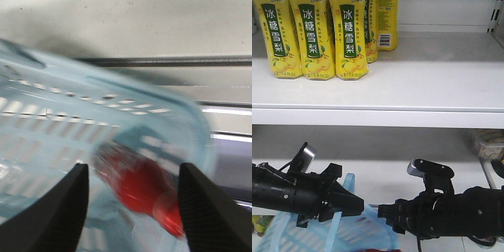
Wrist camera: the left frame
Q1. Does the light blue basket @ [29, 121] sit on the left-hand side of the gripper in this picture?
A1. yes

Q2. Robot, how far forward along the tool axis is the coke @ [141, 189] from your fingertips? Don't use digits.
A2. three inches

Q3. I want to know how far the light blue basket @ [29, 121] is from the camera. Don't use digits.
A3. thirteen inches

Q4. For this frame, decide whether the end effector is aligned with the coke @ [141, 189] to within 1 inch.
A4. no

